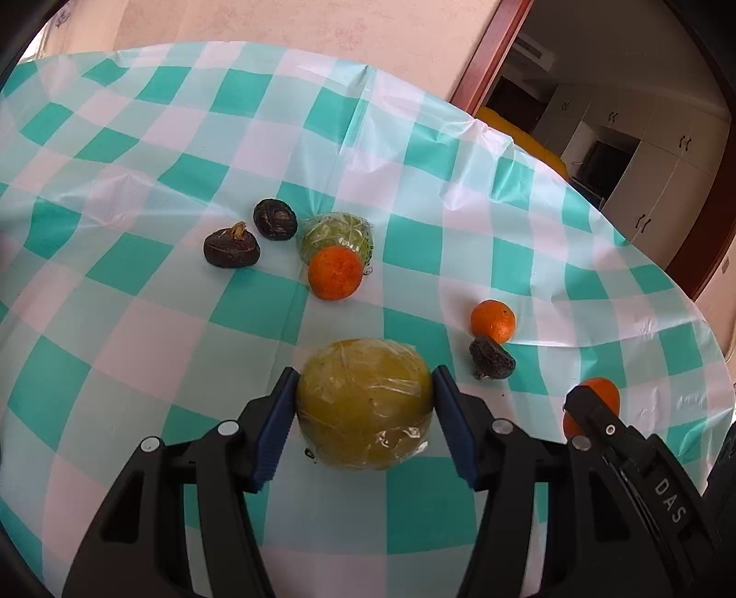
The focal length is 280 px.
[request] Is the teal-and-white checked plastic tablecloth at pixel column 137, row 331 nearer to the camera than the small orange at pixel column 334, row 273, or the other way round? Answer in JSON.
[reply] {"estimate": "teal-and-white checked plastic tablecloth"}
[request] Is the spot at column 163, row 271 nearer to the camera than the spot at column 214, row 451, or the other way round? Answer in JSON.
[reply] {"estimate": "spot at column 214, row 451"}
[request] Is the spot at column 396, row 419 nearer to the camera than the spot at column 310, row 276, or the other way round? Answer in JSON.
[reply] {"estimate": "spot at column 396, row 419"}
